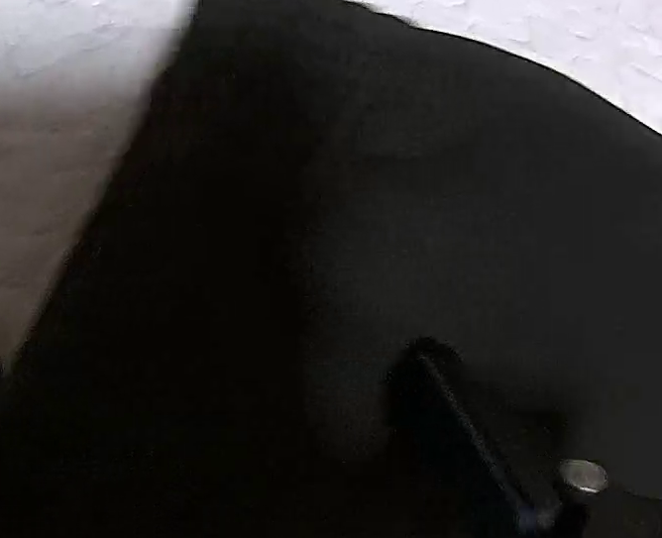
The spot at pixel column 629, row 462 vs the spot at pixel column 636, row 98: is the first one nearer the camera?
Yep
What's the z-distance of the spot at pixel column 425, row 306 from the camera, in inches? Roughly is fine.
Close to 6 inches.
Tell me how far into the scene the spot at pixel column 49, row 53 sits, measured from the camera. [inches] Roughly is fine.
6 inches, roughly.
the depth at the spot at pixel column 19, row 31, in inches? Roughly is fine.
Somewhere near 6 inches.
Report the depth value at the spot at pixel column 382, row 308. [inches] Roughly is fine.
6 inches or so.
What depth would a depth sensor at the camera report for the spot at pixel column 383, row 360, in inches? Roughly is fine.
I'd say 5 inches.
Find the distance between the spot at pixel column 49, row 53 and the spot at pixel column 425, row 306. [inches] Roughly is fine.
Best guess: 5 inches.
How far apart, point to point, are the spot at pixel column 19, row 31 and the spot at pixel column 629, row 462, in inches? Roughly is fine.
I'd say 8 inches.
